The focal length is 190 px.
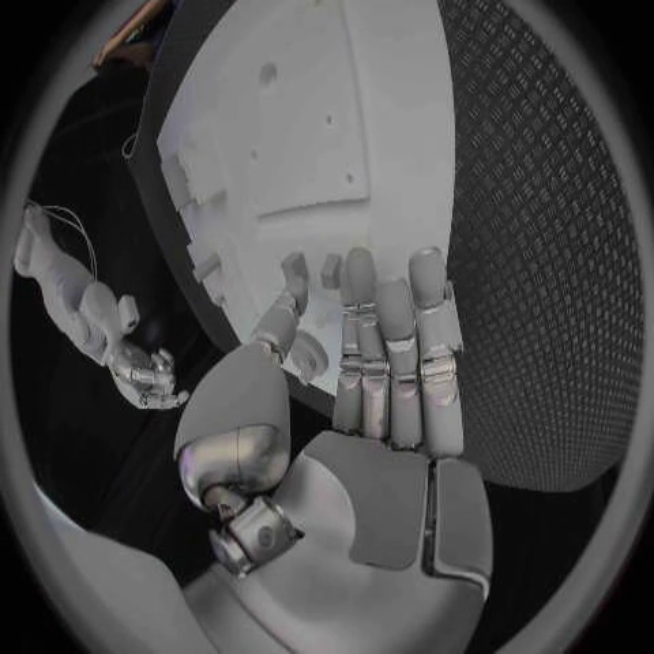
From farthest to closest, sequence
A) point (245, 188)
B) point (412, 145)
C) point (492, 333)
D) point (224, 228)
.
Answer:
point (224, 228), point (245, 188), point (492, 333), point (412, 145)

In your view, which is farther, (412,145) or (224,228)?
(224,228)

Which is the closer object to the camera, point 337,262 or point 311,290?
point 337,262

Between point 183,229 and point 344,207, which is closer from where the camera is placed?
point 344,207

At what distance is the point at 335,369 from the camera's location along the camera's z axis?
206 mm

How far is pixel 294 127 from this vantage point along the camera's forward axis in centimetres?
7.9

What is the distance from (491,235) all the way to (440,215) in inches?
1.11

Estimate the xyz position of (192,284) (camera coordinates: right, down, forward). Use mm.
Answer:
(-351, -90, 397)

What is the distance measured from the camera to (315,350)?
7.56 inches

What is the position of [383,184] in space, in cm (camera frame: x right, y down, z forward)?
(2.8, -5.9, 8.4)

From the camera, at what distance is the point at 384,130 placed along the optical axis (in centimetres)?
6.7

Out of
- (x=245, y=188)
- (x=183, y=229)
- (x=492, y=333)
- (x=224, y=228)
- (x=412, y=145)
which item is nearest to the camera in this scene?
(x=412, y=145)

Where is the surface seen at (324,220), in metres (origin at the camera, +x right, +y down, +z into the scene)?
(-0.003, -0.055, 0.112)

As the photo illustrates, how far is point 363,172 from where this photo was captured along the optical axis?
0.079 meters

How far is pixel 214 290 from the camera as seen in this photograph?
27.3 cm

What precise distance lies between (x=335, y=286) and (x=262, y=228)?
0.276 feet

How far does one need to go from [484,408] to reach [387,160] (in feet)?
0.574

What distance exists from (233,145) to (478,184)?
16.1 cm

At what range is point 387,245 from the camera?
0.334 ft

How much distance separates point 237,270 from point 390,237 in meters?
0.179

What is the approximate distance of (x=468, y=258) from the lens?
0.270ft

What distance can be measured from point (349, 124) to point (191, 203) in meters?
0.235

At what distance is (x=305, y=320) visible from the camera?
0.608 ft
